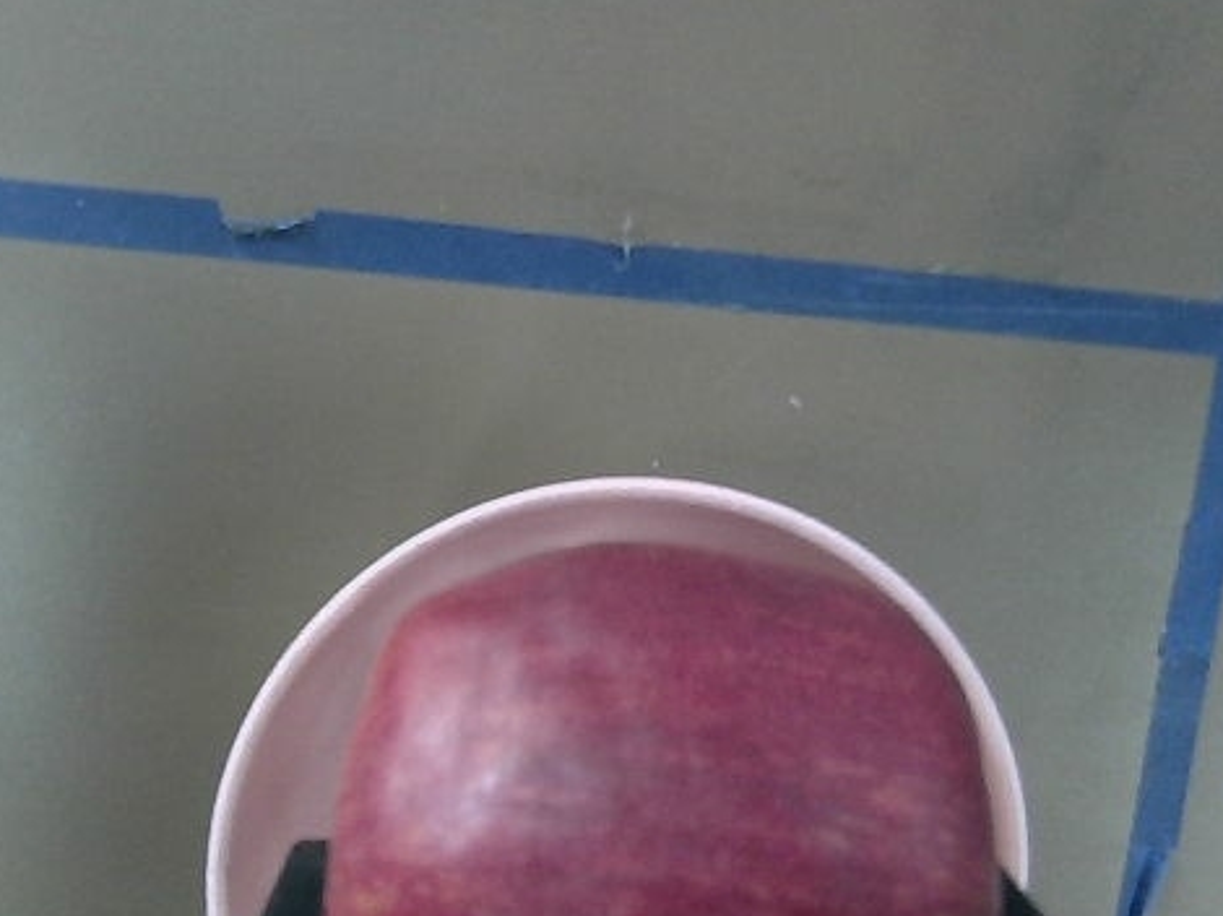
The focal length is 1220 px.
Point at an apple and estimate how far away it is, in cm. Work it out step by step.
Location: (664, 904)
Opposite edges: (332, 859), (996, 910)
Size in pixels = √((996 − 332)² + (910 − 859)²) = 666 px
Real size ≈ 6.9 cm
Distance from the camera = focal length × real size / size in pixels = 1220 × 6.9 / 666 = 12.6 cm
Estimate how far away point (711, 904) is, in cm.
11.7
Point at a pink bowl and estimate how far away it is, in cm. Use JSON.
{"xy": [282, 774], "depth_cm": 17.6}
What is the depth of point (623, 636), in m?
0.128
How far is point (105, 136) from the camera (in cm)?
20.8
